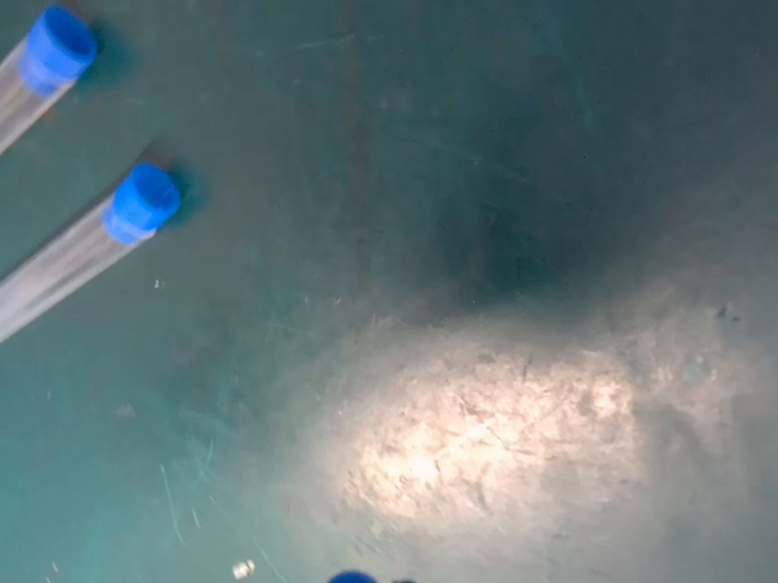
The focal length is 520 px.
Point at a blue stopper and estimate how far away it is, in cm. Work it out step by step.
Pixel: (59, 52)
Edges: (26, 85), (81, 20)
Apparent span = √((81 - 26)² + (85 - 20)²) = 85 px
Actual span ≈ 2.5 cm
Depth = focal length · actual span / apparent span = 520 · 2.5 / 85 = 15.3 cm
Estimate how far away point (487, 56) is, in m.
0.12
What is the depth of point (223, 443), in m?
0.18
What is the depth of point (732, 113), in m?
0.11
